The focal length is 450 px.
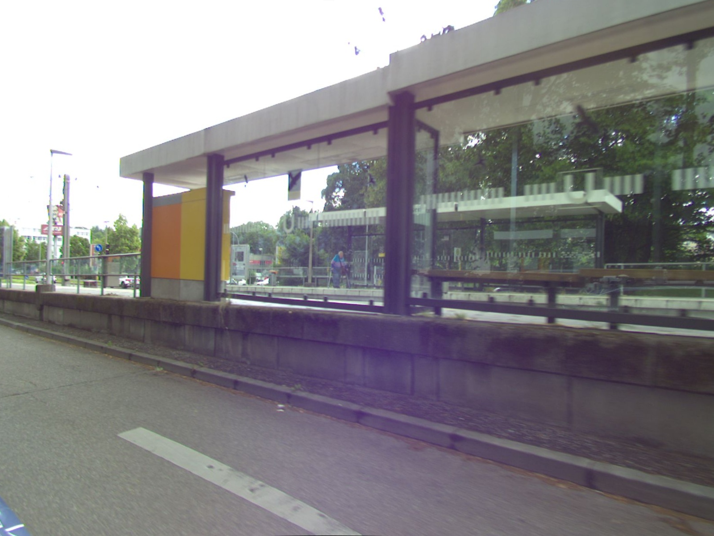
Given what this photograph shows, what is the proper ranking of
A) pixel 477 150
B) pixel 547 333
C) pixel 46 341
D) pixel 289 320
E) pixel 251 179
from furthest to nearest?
pixel 46 341 → pixel 251 179 → pixel 289 320 → pixel 477 150 → pixel 547 333

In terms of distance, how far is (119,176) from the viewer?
8839 mm

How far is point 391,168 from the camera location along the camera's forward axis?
5.05 meters

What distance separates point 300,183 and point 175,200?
129 inches

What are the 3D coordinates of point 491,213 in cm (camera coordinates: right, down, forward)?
(127, -51, 429)

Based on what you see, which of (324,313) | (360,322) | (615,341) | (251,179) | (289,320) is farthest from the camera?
(251,179)

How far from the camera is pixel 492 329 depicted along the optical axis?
3.99 meters

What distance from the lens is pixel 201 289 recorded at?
7.39 metres

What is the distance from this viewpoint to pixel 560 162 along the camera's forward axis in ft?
68.4

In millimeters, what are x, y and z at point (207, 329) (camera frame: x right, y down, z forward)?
(-2328, 925, 6809)

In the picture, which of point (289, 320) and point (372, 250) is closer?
point (289, 320)

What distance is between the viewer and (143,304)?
8.13 m

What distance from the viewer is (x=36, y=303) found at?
12105 millimetres

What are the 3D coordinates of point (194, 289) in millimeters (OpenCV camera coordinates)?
(-2810, 352, 7553)

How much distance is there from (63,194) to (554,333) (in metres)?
30.9

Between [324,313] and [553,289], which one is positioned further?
[324,313]

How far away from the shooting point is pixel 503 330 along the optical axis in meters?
3.90

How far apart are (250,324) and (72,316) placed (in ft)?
23.6

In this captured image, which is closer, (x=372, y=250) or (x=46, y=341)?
(x=46, y=341)

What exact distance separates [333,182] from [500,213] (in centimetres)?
3638

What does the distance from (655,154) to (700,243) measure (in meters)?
10.1

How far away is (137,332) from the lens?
845cm

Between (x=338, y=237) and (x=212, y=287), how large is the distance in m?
31.9
